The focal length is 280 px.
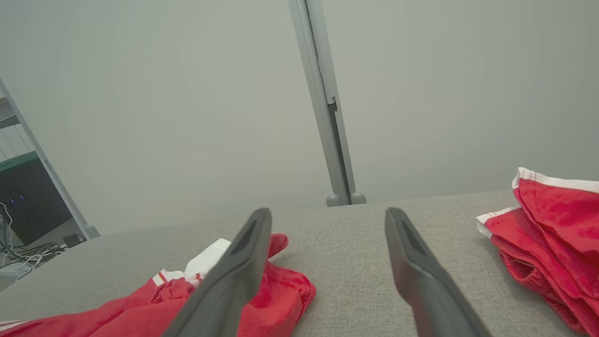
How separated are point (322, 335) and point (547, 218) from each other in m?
0.23

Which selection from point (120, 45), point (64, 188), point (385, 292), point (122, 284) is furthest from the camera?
point (64, 188)

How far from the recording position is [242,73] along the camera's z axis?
73.1 cm

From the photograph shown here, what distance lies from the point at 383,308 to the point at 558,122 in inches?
25.20

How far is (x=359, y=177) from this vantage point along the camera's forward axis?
0.75 m

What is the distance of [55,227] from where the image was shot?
183.2cm

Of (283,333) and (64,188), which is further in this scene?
(64,188)

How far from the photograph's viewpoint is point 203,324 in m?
0.06

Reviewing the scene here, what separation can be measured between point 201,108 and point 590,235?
0.80 m

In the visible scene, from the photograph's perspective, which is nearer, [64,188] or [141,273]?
[141,273]

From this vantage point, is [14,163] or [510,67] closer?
[510,67]

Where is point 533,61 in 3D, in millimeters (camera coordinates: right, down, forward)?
(481, -221, 547)

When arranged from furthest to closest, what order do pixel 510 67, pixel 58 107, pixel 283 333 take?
pixel 58 107
pixel 510 67
pixel 283 333

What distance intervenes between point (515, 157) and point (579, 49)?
0.24 meters

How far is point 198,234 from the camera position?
0.48 metres

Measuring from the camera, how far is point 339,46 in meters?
0.65

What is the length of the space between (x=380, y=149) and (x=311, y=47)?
29.3cm

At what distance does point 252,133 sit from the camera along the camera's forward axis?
78.1 cm

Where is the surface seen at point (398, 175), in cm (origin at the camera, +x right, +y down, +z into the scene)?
(25.8, 1.7, 71.4)

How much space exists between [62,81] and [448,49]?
1049mm

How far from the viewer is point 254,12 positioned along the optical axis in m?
0.67

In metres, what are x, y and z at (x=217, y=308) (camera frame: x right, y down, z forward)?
(-0.019, 0.033, 0.065)

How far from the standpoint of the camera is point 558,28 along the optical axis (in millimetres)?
515
